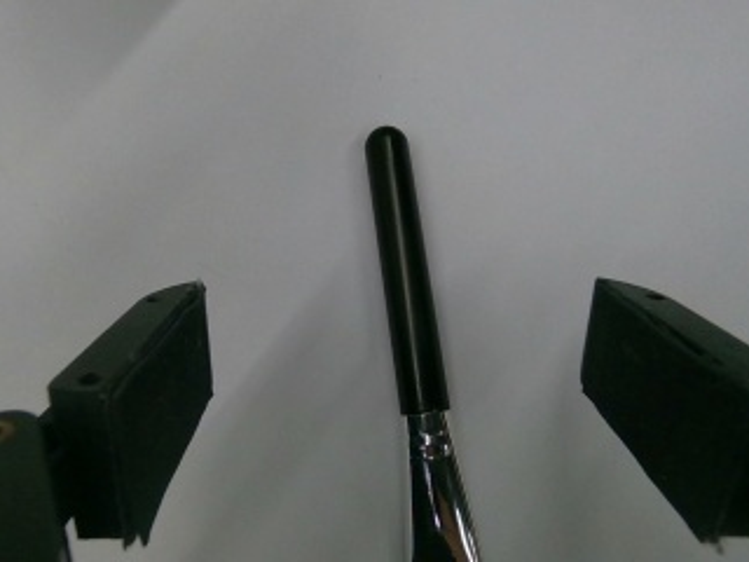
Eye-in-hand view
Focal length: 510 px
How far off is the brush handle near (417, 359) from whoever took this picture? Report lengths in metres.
The brush handle near (417, 359) sits about 0.121 metres away.

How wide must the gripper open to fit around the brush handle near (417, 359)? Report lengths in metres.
Around 0.011 metres across.

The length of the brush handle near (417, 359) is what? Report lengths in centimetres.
Roughly 7.4 centimetres.

